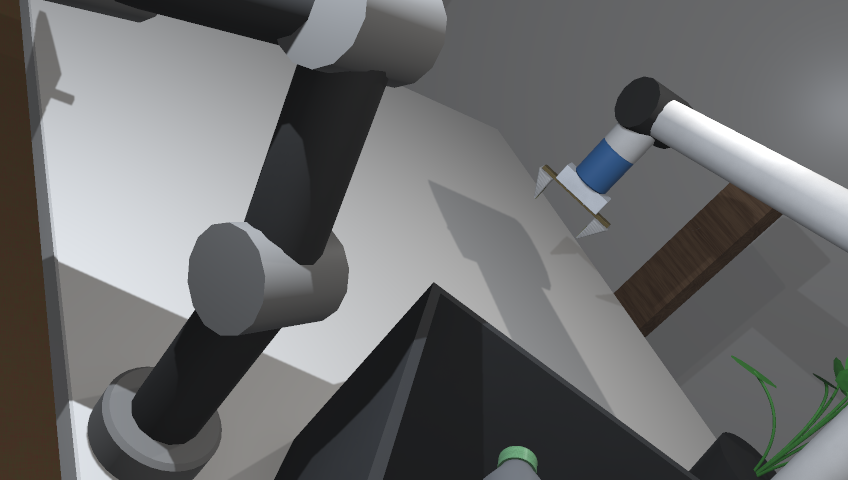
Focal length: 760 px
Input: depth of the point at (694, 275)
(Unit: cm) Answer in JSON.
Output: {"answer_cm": 179.2}
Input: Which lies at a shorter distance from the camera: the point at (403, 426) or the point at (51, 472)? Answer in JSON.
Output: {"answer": "point at (403, 426)"}
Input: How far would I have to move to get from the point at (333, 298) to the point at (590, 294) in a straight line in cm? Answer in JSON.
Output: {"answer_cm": 98.0}
